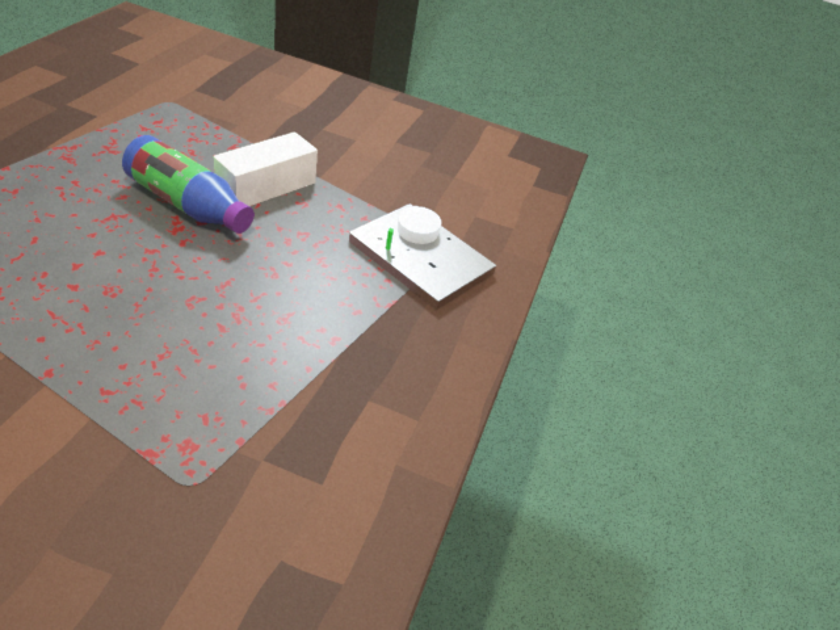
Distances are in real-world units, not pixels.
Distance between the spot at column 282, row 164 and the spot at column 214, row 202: 10 centimetres
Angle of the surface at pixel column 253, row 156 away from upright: 90°
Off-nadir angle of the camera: 46°
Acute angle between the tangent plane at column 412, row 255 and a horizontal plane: 1°
